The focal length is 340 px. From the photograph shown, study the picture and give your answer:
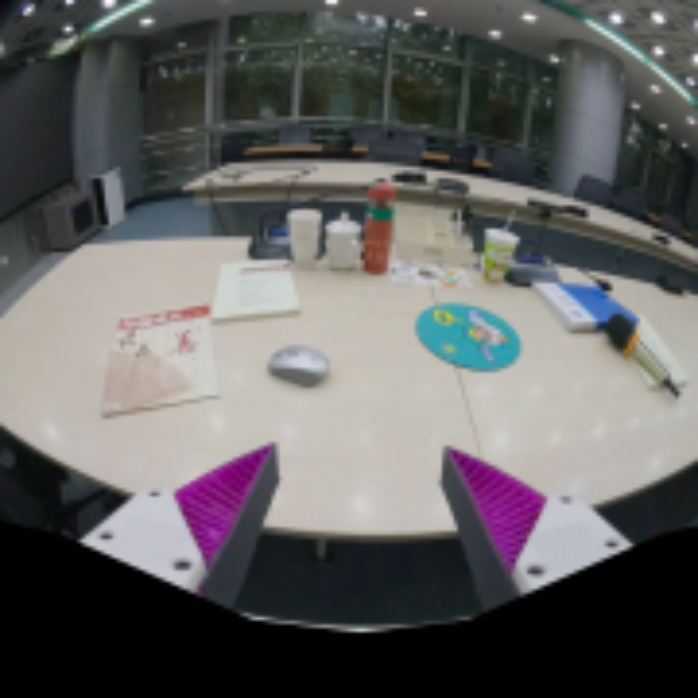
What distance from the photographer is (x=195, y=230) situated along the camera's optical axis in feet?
10.411

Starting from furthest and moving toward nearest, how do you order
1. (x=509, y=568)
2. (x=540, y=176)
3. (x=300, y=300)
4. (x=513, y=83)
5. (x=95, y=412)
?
(x=540, y=176), (x=513, y=83), (x=300, y=300), (x=95, y=412), (x=509, y=568)

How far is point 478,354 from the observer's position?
1.955ft

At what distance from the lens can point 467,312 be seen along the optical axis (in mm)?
714

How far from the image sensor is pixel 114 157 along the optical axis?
3.354 m

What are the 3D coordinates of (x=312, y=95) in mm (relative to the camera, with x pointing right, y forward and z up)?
(-619, 4163, 3918)

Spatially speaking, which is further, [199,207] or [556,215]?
[199,207]

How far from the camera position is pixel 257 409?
0.479 m

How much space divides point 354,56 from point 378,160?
3036mm

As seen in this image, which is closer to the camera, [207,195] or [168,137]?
[207,195]

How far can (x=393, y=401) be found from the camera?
0.506m

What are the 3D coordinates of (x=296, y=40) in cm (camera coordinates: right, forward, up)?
(-87.3, 347.1, 466.2)

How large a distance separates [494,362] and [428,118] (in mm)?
5552

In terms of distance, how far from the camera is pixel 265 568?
958mm

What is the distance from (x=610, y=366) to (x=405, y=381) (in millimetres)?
482

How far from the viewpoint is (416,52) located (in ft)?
12.218

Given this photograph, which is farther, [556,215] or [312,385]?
[556,215]

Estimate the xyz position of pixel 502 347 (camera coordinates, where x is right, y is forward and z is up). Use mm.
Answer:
(298, 616, 0)

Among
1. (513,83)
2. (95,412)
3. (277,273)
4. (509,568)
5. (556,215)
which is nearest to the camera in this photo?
(509,568)

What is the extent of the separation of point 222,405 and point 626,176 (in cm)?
742.0

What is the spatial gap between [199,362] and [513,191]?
243.2cm

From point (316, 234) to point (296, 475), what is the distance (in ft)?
1.884

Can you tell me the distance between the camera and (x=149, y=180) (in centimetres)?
445.2
